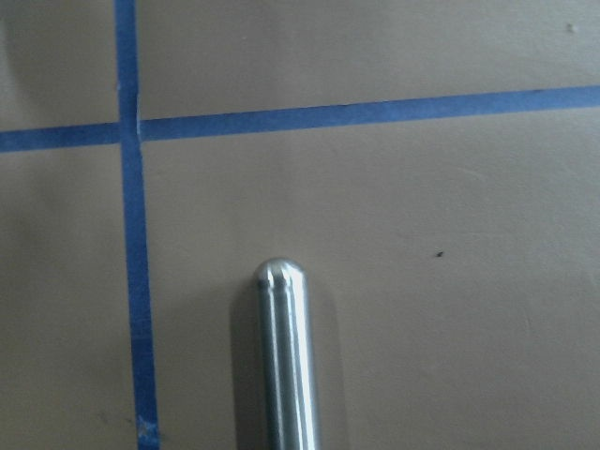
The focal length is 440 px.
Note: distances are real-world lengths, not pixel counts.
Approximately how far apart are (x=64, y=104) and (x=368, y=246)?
0.500ft

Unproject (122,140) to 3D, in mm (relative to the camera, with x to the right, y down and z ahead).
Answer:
(-81, -40, 198)

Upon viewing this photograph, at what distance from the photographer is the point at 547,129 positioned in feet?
0.647

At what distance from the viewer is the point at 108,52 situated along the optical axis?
0.654 ft

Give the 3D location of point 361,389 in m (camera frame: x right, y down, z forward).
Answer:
(0.027, 0.071, 0.192)

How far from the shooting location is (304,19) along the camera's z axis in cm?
20.0

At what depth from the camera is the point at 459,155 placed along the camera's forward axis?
0.646 feet

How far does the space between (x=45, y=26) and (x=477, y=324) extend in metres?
0.239

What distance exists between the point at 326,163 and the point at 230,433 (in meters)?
0.127

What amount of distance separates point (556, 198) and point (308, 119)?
0.117 metres

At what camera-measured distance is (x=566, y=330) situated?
0.634 ft

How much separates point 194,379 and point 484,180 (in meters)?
0.157

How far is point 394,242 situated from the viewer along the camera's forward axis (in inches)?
7.68

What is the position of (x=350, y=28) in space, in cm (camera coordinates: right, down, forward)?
(2.3, -9.1, 20.0)

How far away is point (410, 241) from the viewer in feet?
0.640

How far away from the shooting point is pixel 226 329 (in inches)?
7.61

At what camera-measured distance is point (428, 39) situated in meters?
0.199

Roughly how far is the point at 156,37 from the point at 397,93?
0.371 feet
